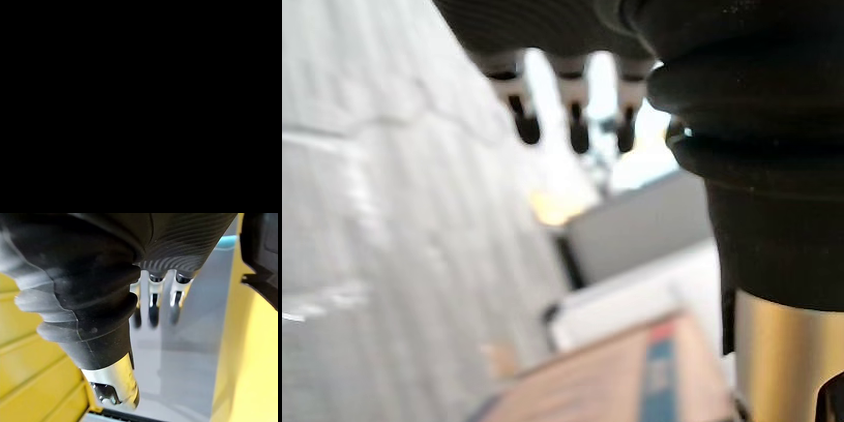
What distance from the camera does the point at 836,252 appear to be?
2.21 inches

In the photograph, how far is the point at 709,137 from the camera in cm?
6.3

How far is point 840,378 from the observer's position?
6.5 cm

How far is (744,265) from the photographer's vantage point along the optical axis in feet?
0.23

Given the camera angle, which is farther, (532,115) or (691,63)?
(532,115)

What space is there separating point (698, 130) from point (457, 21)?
7.0cm

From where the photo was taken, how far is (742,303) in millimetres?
73

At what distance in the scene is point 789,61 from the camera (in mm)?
44

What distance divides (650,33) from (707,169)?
0.097 feet

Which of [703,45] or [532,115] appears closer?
[703,45]

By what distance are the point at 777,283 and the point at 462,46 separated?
10.7 cm

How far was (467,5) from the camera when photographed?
3.20 inches

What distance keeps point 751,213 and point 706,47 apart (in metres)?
0.03

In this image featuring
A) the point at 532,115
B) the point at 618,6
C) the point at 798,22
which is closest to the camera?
the point at 798,22

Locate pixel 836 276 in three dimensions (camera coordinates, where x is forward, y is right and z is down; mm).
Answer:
(58, 55, 13)

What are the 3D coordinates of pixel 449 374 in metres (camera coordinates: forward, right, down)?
(0.869, -0.302, 0.441)

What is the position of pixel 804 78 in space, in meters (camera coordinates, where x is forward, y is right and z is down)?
(0.043, 0.035, -0.019)

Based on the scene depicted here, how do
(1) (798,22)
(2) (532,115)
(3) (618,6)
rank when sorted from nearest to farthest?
1. (1) (798,22)
2. (3) (618,6)
3. (2) (532,115)

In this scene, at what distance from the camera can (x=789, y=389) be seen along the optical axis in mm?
69

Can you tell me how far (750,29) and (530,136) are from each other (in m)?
0.13

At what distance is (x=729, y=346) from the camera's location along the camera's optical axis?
0.09m
